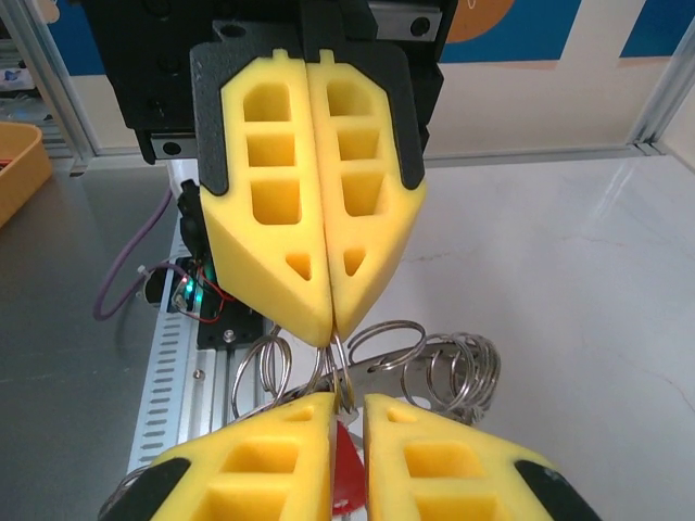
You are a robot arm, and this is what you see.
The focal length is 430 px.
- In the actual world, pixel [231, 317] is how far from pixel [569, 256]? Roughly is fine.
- 0.44 m.
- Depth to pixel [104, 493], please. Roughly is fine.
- 0.36 m.
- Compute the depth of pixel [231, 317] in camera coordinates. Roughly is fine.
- 0.47 m.
